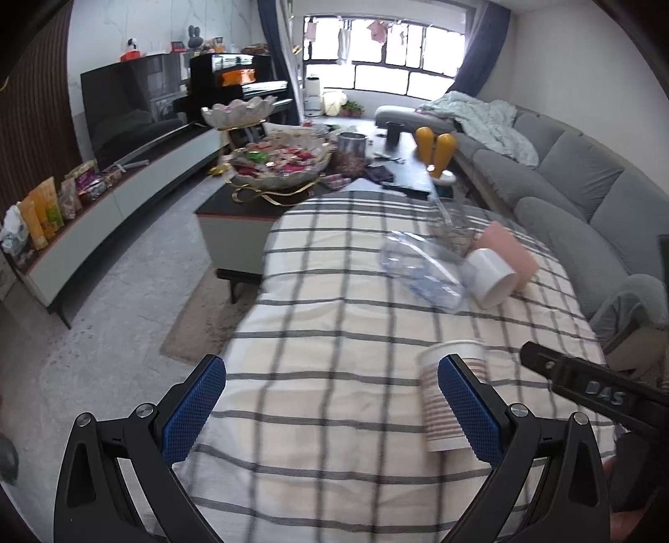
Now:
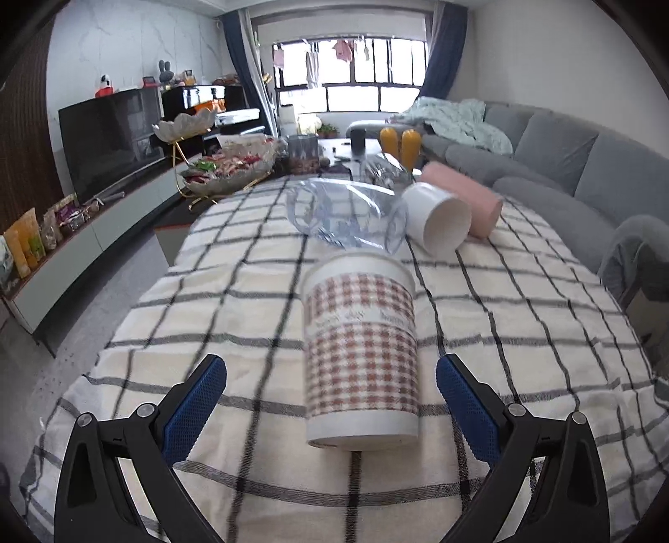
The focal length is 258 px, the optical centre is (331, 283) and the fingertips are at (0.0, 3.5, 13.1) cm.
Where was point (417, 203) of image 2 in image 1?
[483, 272]
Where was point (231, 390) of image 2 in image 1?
[363, 418]
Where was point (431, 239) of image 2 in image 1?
[487, 299]
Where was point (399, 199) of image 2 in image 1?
[467, 262]
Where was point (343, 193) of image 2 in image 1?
[429, 255]
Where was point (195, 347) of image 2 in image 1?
[323, 384]
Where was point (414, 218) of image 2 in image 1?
[480, 283]
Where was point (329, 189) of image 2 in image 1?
[416, 245]
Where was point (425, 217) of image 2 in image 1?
[489, 286]
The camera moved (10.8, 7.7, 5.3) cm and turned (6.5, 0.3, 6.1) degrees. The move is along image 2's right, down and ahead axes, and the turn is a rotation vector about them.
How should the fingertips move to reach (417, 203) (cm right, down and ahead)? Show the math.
In image 1: (483, 272)
Lens distortion: large, but it has little effect on this depth
Corrected for the turn = (483, 272) rotated by (-6.5, -0.3, -6.1) degrees = (480, 285)
Disparity in y = 285 − 203 = 82 px
Pixels from centre = 285 − 283 = 2 px
Depth = (focal length × move down − pixels from centre × move ahead) / disparity = (258 × 7.7 − 2 × 5.3) / 82 = (1986.6 − 10.6) / 82 = 1976 / 82 = 24.1 cm
Right of the camera ≈ 8.6 cm
Down from the camera ≈ -8.1 cm
From the fingertips = (right, down, depth) − fingertips = (8.6, -8.1, 24.1) − (0.0, 3.5, 13.1) = (8.6, -11.6, 11.0) cm
Is that point where the fingertips would close? no
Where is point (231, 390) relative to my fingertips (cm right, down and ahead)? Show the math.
In image 1: (363, 418)
Lens distortion: too large to triangulate
Estimated depth ≈ 14.8 cm
Right of the camera ≈ -6.5 cm
Down from the camera ≈ 7.0 cm
From the fingertips = (right, down, depth) − fingertips = (-6.5, 7.0, 14.8) − (0.0, 3.5, 13.1) = (-6.5, 3.5, 1.7) cm
Is that point where the fingertips would close? no
